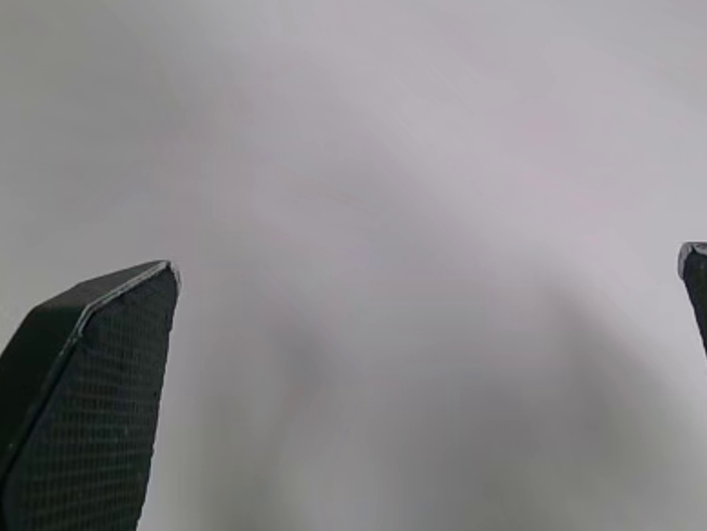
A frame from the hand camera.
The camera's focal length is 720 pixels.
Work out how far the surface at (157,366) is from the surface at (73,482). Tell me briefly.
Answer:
Best guess: 2.7cm.
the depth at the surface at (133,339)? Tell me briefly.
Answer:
Around 8.5cm.
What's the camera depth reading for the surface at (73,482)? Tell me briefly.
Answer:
That's 6.8cm.
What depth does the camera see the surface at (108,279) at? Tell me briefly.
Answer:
Approximately 9.1cm.
